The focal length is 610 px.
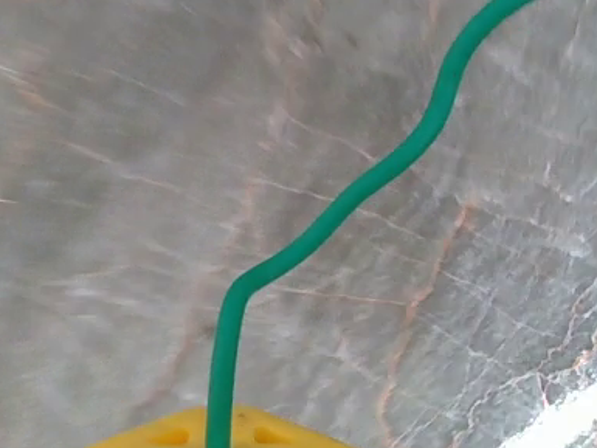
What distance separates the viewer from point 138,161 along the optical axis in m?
0.153

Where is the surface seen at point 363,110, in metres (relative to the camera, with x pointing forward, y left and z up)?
(0.142, -0.015, 0.026)

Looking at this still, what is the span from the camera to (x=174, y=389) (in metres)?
0.163

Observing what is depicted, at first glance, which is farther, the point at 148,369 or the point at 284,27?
the point at 148,369

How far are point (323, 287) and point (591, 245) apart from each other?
2.35 inches

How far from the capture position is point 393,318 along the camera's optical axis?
0.492 ft

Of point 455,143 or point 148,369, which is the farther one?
point 148,369

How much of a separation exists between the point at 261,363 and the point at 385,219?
0.049 meters

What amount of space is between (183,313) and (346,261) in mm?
45

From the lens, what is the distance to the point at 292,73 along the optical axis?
14.3 cm

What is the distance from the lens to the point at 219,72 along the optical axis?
0.478 ft

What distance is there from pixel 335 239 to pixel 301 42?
4.7 centimetres

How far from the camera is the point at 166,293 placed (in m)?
0.159

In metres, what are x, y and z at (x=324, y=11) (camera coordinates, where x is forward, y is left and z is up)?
(0.139, -0.006, 0.049)

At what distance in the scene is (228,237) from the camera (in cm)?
15.3

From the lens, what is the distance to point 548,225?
0.141 metres
